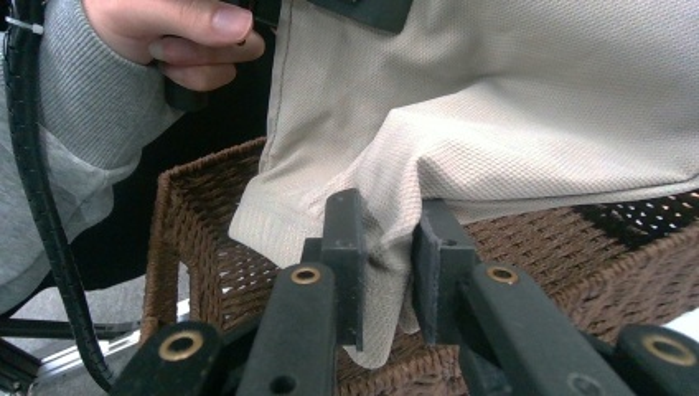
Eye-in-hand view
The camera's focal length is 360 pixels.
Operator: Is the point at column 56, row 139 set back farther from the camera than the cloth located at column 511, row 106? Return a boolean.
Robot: True
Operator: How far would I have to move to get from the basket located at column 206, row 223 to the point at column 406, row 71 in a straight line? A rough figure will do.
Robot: Looks like 31cm.
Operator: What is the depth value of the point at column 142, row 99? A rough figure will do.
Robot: 19cm.
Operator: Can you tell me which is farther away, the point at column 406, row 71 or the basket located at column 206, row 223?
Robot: The basket located at column 206, row 223, it's more distant.
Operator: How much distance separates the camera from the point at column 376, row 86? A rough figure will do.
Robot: The depth is 14cm.
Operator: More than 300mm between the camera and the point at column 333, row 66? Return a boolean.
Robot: False
